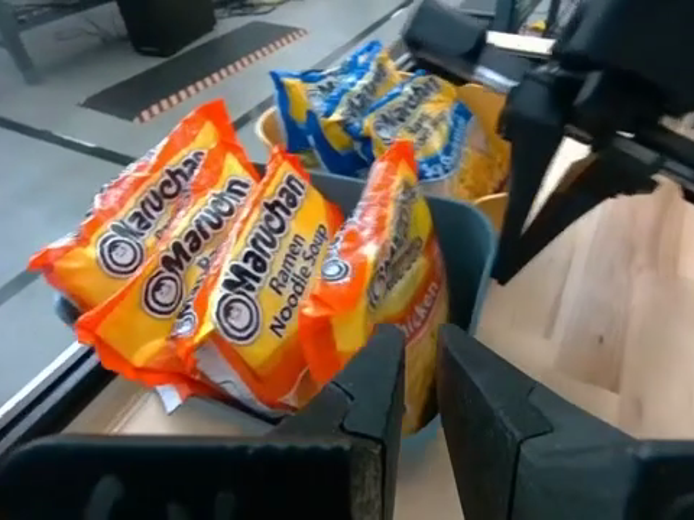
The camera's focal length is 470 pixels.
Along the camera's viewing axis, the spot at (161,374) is 21.0 cm out.
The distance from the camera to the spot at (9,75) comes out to 297.8 cm.
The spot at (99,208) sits 23.5 cm from the camera.
